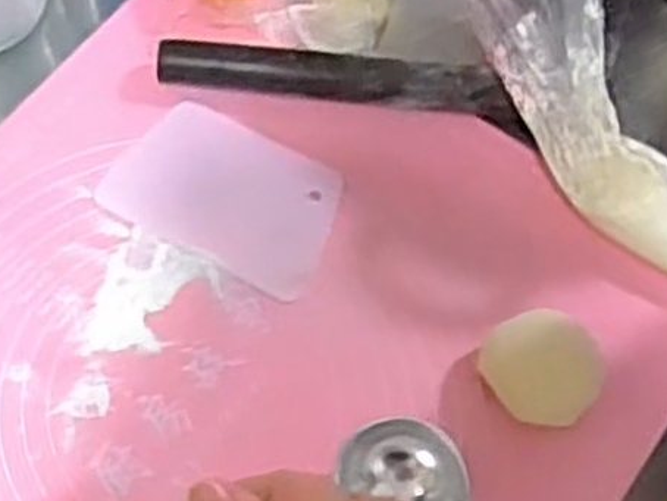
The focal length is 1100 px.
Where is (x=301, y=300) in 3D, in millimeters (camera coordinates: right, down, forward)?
(-18, 28, 606)

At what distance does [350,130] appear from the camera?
65.8cm

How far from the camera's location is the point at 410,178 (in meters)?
0.651

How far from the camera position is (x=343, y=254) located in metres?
0.623

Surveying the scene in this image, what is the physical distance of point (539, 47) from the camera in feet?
2.098

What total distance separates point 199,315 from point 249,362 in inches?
1.50

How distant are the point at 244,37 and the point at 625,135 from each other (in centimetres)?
22.7

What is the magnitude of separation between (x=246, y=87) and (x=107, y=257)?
0.137 meters

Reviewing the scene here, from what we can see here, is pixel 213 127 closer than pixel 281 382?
No

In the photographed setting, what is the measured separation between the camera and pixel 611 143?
65.2cm

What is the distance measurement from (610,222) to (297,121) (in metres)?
0.186

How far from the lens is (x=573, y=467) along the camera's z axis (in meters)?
0.588

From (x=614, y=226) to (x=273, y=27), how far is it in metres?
0.233

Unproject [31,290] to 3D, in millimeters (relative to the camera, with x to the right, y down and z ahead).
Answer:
(-164, 21, 586)

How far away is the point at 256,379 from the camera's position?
580 millimetres

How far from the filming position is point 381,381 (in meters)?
0.591

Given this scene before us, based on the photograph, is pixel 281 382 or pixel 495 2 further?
pixel 495 2

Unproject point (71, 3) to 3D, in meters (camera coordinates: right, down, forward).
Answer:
(-0.176, -0.165, 0.735)

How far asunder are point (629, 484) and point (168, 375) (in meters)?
0.249

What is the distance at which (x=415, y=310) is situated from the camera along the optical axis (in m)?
0.615

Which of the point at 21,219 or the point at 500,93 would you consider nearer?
the point at 21,219
